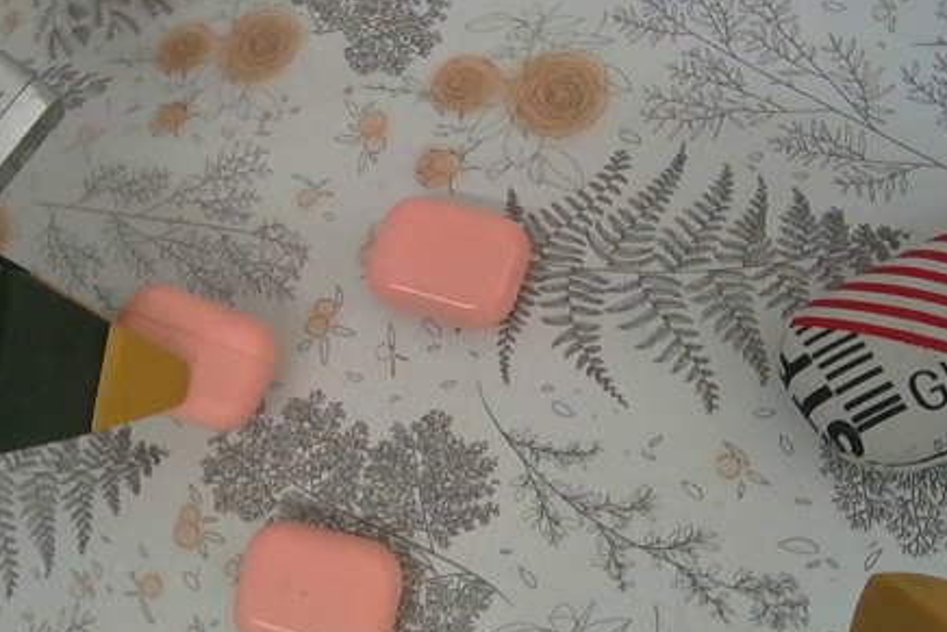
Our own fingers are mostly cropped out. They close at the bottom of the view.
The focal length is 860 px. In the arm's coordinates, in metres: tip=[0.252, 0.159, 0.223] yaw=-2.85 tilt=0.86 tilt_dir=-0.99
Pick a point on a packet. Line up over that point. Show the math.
Packet: pixel (937, 342)
Where the gripper would land: (620, 621)
Gap right in the picture ≈ 0.100 m
Gap up in the picture ≈ 0.075 m
Picture right, in the arm's axes = (cos(yaw), sin(yaw)) = (cos(-2.85), sin(-2.85)) = (-0.958, -0.287)
Picture up, in the arm's axes = (-sin(yaw), cos(yaw)) = (0.287, -0.958)
Move = gap right × picture right + gap up × picture up = 0.100 × (-0.958, -0.287) + 0.075 × (0.287, -0.958) = (-0.074, -0.101) m
Target = tip + move = (0.252, 0.159) + (-0.074, -0.101) = (0.178, 0.058) m
Distance to move = √((-0.074)² + (-0.101)²) = 0.125 m
Lined up already (within 0.02 m)? 0.125 ≥ 0.02, so no
